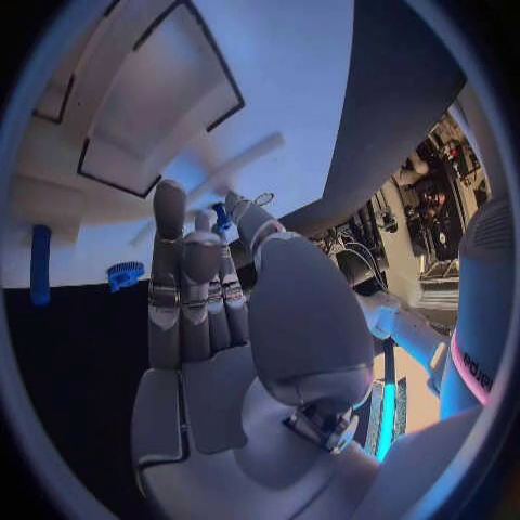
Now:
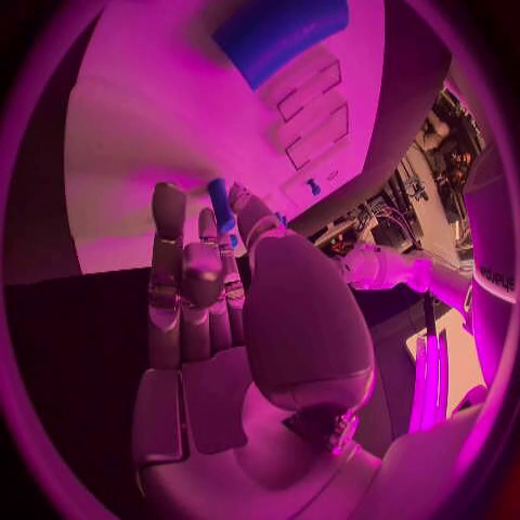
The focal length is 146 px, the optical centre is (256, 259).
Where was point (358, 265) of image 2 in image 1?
hidden
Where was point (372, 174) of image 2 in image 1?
[338, 202]
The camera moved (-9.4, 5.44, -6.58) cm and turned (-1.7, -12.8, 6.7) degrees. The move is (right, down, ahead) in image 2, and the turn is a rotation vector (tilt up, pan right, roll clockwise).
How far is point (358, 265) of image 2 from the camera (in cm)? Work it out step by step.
Match in image 1: hidden, so can't triangulate
Depth ≈ 34.7 cm
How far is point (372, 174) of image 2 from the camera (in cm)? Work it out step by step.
Match in image 1: (338, 202)
Lens distortion: too large to triangulate
Depth ≈ 31.4 cm
